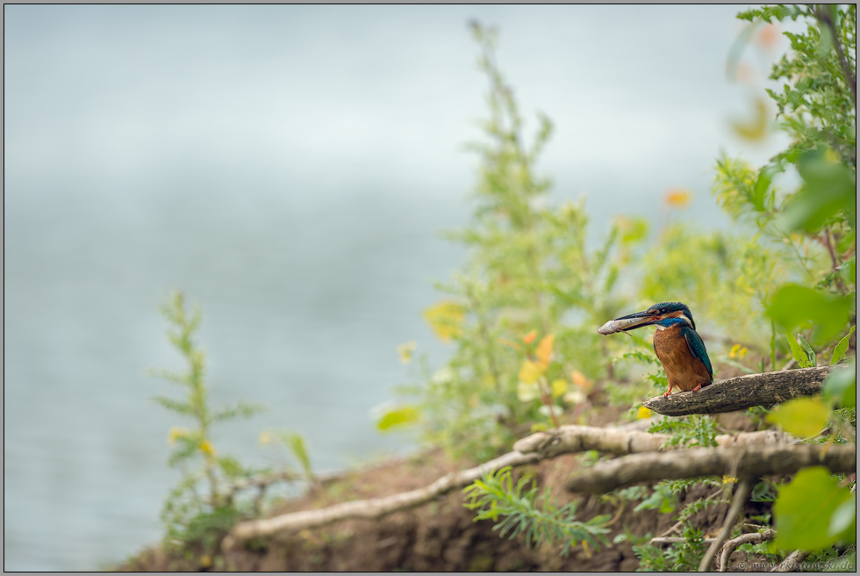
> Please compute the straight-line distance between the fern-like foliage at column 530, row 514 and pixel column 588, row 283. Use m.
0.425
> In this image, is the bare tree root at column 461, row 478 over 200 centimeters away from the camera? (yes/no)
No.
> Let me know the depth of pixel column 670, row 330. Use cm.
61.3
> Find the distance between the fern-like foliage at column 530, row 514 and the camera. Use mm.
746
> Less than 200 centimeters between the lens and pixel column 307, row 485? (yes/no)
Yes.
